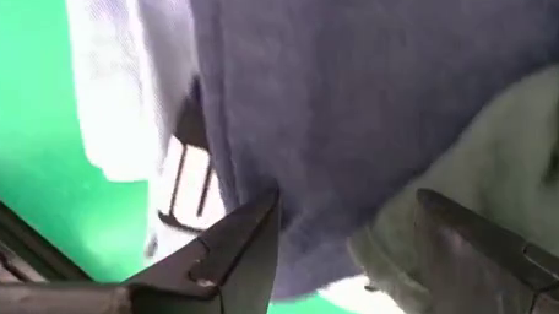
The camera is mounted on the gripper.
Measure the straight-line distance from pixel (x=457, y=198) to the navy cloth @ (x=394, y=36). Give it in centimetres. A rough figure will do.
Around 5 centimeters.

How far does the camera sit from pixel (x=14, y=191)? Give it in centimetres. A rough figure will do.
24 centimeters.

Is the separation between pixel (x=412, y=87) and the camera under 6 centimeters? (yes/no)
No

Identify the one closer to the camera: pixel (x=180, y=96) or pixel (x=392, y=85).
That's pixel (x=392, y=85).

Which is closer to the camera if you compare pixel (x=57, y=31) and the navy cloth @ (x=394, y=36)?
The navy cloth @ (x=394, y=36) is nearer.

Distance of pixel (x=457, y=198) from the lens? Give it in centimetres. A rough figure will do.
11 centimeters.

How far is pixel (x=324, y=226) from me, looking through this camera? Give it in centimetres. A rough figure will do.
Close to 12 centimeters.

